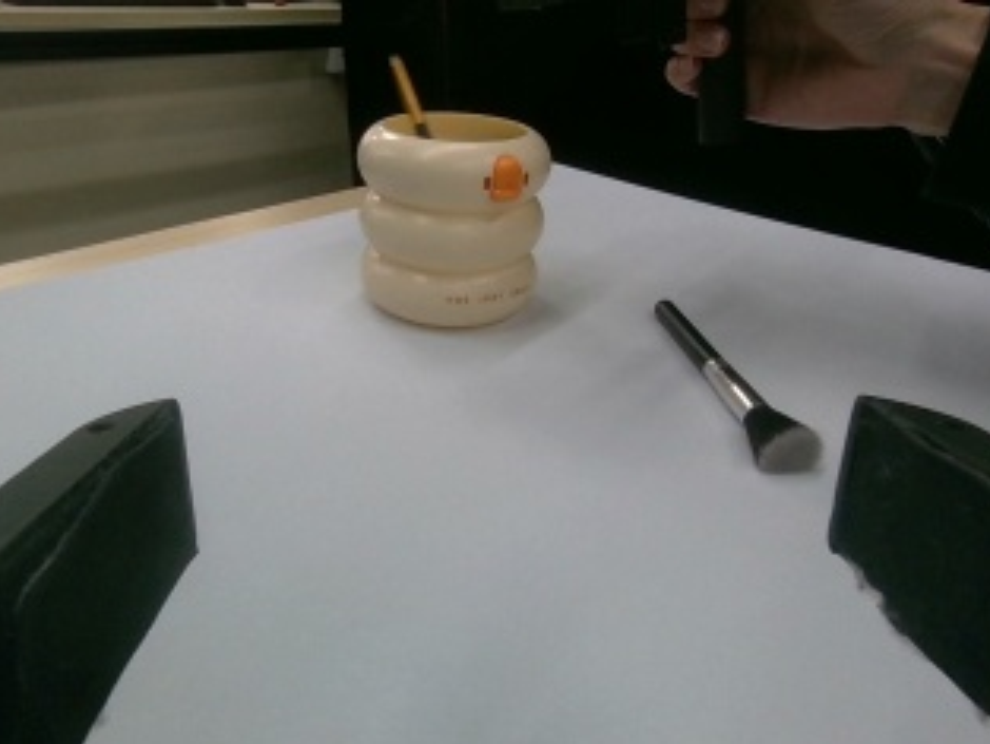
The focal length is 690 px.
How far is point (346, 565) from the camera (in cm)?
22.5
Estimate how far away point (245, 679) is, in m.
0.187
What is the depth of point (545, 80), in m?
1.257
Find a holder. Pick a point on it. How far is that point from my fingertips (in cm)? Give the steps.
Where the fingertips would meet: at (502, 420), depth ≈ 11.2 cm
Holder: at (457, 223), depth ≈ 34.3 cm
Forward = object depth - fingertip depth = 34.3 - 11.2 = 23.1 cm
Right of the fingertips ≈ -0.1 cm
Down from the fingertips ≈ -8.5 cm
Distance = √(forward² + right² + down²) = √(23.1² + (-0.1)² + (-8.5)²) = 24.6 cm
